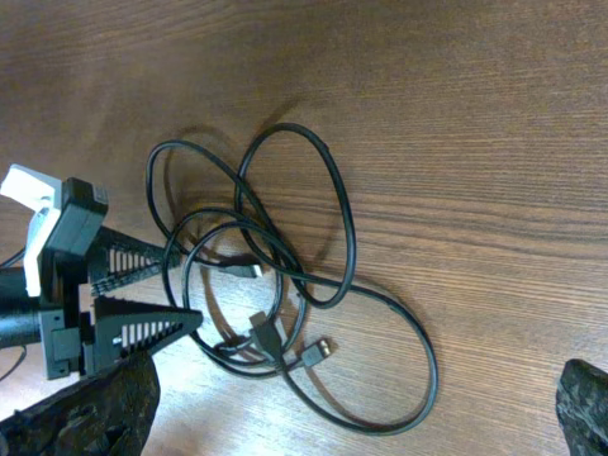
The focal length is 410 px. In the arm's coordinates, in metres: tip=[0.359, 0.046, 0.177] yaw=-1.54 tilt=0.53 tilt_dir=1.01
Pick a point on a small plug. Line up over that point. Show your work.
Small plug: at (316, 354)
Where the gripper would land: (491, 247)
Offset right in the picture ≈ -0.130 m
Offset up in the picture ≈ -0.098 m
Picture right, in the arm's axes = (cos(yaw), sin(yaw)) = (cos(-1.54), sin(-1.54)) = (0.031, -1.000)
Picture up, in the arm's axes = (-sin(yaw), cos(yaw)) = (1.000, 0.031)
Move = offset right × picture right + offset up × picture up = -0.130 × (0.031, -1.000) + (-0.098) × (1.000, 0.031) = (-0.102, 0.127) m
Goal = tip + move = (0.359, 0.046) + (-0.102, 0.127) = (0.257, 0.173) m
Length of the move = √((-0.102)² + 0.127²) = 0.163 m
Lined up before the move (within 0.02 m)? 0.163 ≥ 0.02, so no
